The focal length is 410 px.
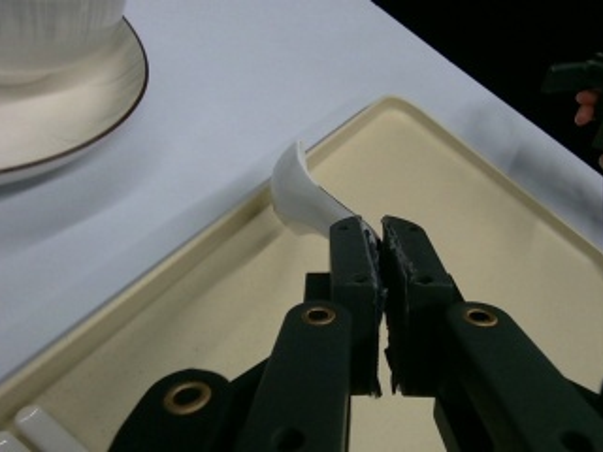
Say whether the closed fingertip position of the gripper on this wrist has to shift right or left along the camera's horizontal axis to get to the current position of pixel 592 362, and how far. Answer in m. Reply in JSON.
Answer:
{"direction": "right", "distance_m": 0.186}

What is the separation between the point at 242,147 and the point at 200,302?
115 mm

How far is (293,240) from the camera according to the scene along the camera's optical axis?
230mm

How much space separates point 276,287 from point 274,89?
0.178 meters

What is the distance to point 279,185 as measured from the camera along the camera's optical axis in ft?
0.619

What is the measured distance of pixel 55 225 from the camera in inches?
7.37

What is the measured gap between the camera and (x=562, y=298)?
30.1cm

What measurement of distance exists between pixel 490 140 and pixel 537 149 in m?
0.087

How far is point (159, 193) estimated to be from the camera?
0.720 ft

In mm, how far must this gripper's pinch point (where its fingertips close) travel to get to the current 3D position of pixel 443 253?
183

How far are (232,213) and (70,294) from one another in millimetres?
77

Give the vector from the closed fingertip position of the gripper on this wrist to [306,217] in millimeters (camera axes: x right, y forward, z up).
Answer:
(-17, 65, 11)

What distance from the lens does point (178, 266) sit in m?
0.185

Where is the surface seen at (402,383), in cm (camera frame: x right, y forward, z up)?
(2.0, 8.0, -3.1)

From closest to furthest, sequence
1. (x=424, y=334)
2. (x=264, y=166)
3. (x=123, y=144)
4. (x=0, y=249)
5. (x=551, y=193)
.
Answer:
(x=424, y=334) → (x=0, y=249) → (x=123, y=144) → (x=264, y=166) → (x=551, y=193)

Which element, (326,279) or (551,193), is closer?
(326,279)

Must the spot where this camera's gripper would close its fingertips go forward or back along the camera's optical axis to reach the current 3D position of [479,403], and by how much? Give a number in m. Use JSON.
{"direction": "back", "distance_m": 0.056}

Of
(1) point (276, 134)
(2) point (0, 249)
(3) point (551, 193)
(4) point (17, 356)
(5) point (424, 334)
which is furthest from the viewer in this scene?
(3) point (551, 193)

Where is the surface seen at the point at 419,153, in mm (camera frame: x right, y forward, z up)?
(101, 344, 62)

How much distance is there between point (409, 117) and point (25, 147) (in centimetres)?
29.3

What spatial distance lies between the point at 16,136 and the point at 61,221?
0.145 feet

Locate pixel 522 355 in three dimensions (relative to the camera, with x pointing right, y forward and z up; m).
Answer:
(0.034, 0.059, -0.020)

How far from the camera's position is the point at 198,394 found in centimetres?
6.0

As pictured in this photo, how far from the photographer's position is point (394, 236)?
0.099 meters

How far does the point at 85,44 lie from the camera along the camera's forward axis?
17.8 centimetres

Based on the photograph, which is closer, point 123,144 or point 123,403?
point 123,403

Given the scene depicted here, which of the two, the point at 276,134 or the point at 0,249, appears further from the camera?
the point at 276,134
